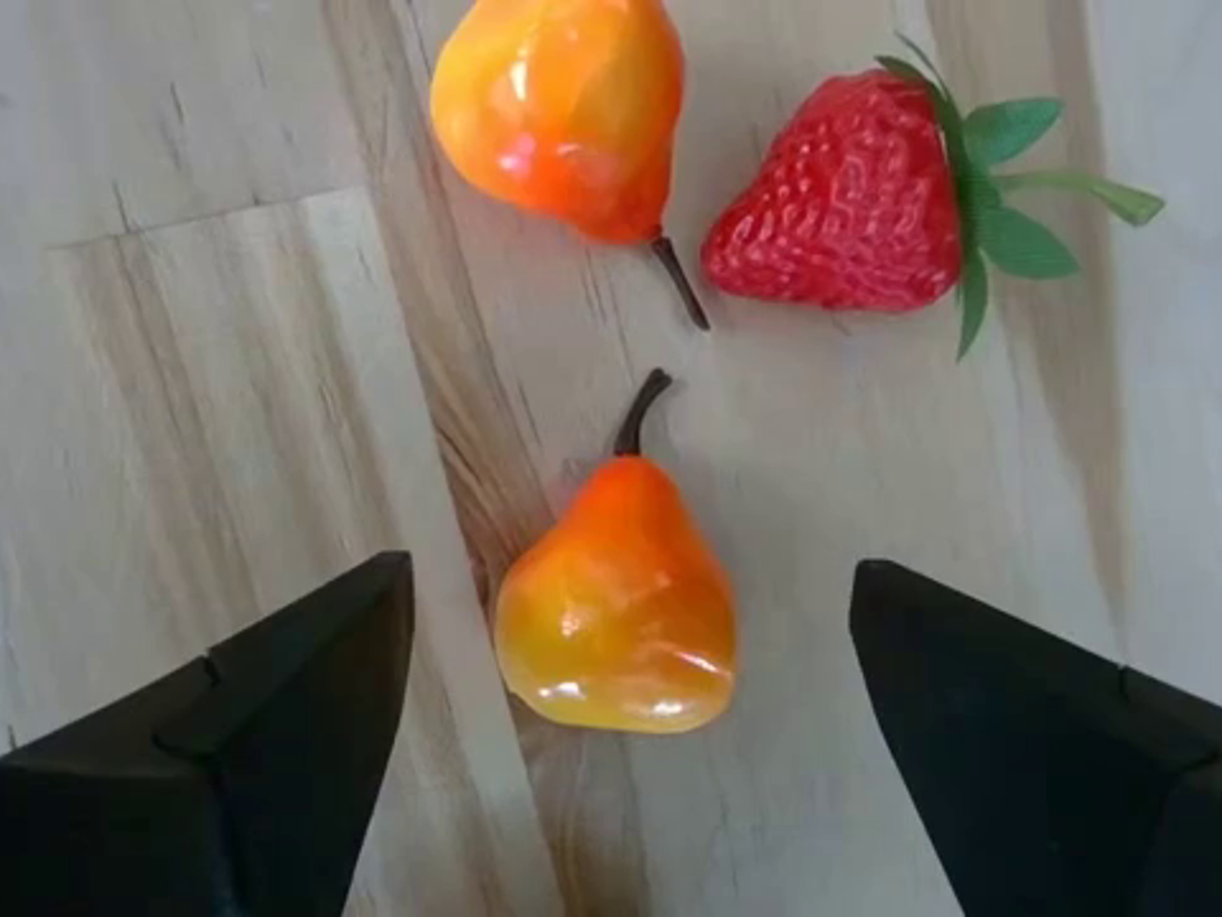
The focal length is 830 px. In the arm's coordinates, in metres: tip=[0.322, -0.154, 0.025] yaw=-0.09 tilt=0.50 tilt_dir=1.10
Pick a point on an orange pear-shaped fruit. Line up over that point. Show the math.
Orange pear-shaped fruit: at (614, 599)
Where the gripper would land: (639, 609)
Error right in the image ~ -0.007 m
Error up in the image ~ 0.002 m
Image right, in the arm's axes = (cos(yaw), sin(yaw)) = (cos(-0.09), sin(-0.09)) = (0.996, -0.090)
Image up, in the arm's axes = (-sin(yaw), cos(yaw)) = (0.090, 0.996)
Move = error right * image right + error up * image up = -0.007 * (0.996, -0.090) + 0.002 * (0.090, 0.996) = (-0.007, 0.003) m
New position = tip + move = (0.322, -0.154) + (-0.007, 0.003) = (0.315, -0.151) m
Length of the move = sqrt((-0.007)**2 + 0.003**2) = 0.008 m
Lined up before the move (within 0.02 m)? 0.008 < 0.02, so yes
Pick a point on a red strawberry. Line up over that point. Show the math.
Red strawberry: at (851, 205)
Where the gripper would land: (639, 609)
Error right in the image ~ 0.023 m
Error up in the image ~ 0.050 m
Image right, in the arm's axes = (cos(yaw), sin(yaw)) = (cos(-0.09), sin(-0.09)) = (0.996, -0.090)
Image up, in the arm's axes = (-sin(yaw), cos(yaw)) = (0.090, 0.996)
Move = error right * image right + error up * image up = 0.023 * (0.996, -0.090) + 0.050 * (0.090, 0.996) = (0.027, 0.048) m
New position = tip + move = (0.322, -0.154) + (0.027, 0.048) = (0.349, -0.106) m
Length of the move = sqrt(0.027**2 + 0.048**2) = 0.055 m
Lined up before the move (within 0.02 m)? 0.055 >= 0.02, so no
